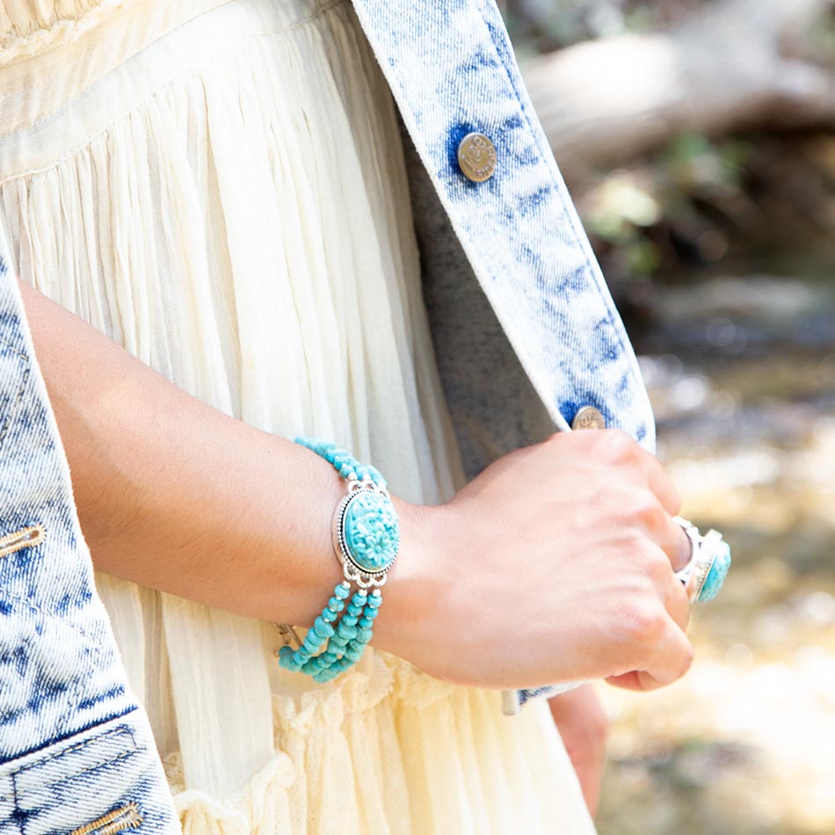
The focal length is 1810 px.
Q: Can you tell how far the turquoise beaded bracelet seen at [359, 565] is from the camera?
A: The depth is 19.7 in.
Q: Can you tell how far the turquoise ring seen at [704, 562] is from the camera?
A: The depth is 22.6 in.
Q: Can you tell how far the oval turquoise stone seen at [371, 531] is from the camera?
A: The depth is 19.7 in.
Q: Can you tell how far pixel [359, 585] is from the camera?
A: The depth is 19.9 in.
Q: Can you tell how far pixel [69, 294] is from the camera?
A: The depth is 20.3 in.
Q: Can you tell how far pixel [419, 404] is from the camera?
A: The depth is 24.5 in.
